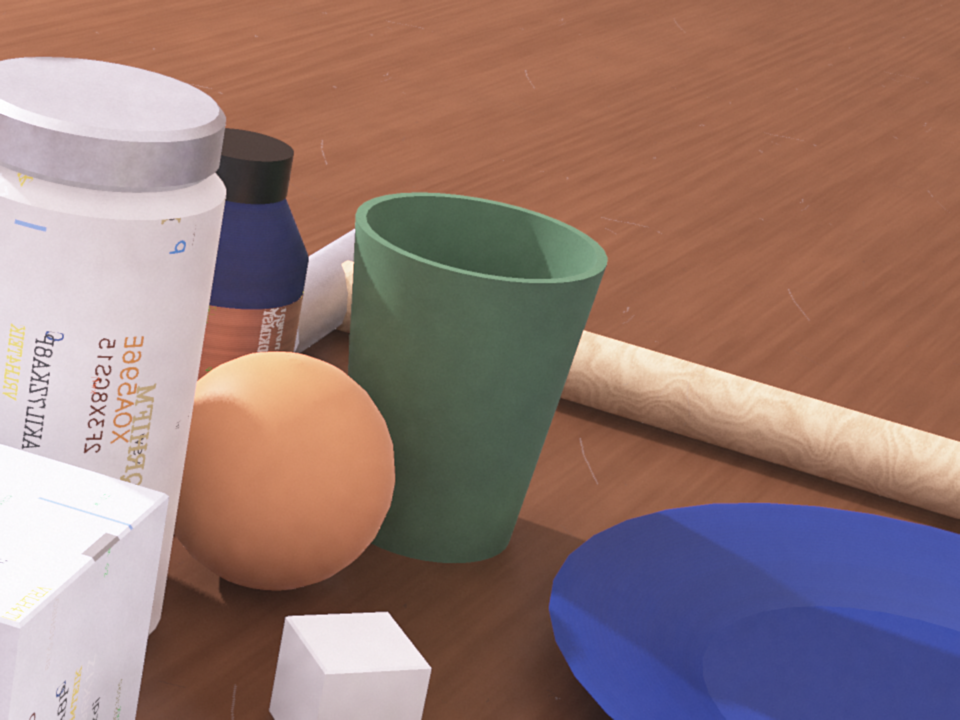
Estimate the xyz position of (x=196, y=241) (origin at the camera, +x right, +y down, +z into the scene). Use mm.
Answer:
(-67, -28, 560)

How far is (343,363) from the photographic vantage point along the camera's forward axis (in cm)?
82.2

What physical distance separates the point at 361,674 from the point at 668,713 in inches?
3.47

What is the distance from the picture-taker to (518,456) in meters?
0.682

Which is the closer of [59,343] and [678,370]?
[59,343]

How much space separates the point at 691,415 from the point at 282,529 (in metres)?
0.222

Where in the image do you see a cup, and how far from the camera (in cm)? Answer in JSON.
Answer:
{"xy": [464, 357], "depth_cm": 65.8}

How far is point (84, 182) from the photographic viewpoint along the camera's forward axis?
54.1 cm

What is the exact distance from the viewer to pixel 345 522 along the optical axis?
2.055ft

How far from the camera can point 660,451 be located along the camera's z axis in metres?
0.801

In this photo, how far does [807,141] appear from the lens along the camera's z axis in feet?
4.071

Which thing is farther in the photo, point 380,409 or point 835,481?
point 835,481

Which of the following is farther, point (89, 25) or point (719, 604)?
point (89, 25)

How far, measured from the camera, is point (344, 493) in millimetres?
623

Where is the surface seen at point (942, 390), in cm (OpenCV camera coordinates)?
(17.8, 1.2, 91.3)

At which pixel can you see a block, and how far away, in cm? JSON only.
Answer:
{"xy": [348, 670], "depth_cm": 56.2}

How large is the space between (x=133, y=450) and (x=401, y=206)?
159 mm

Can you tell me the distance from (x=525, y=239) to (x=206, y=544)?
5.80 inches

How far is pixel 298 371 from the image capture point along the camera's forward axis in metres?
0.632
